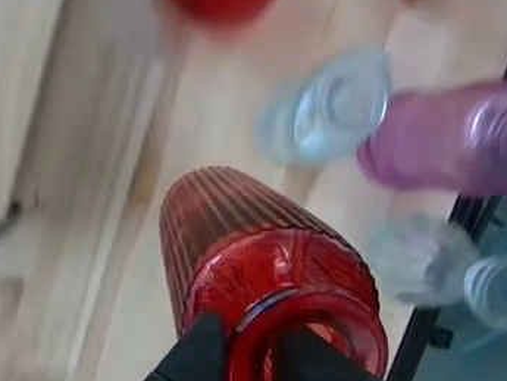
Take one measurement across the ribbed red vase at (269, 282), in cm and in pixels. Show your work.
Actual span: about 4.5 cm
Edges: (178, 330), (346, 242)
Span in pixels = sqrt((346 - 178)^2 + (330 - 242)^2) = 190 px
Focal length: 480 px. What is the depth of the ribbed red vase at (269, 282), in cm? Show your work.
Distance from the camera = focal length * actual span / span in pixels = 480 * 4.5 / 190 = 11.4 cm
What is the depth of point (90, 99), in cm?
28.4
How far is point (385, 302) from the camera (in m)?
0.352
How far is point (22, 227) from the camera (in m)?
0.292
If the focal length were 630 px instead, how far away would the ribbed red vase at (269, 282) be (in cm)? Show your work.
Distance from the camera = focal length * actual span / span in pixels = 630 * 4.5 / 190 = 14.9 cm
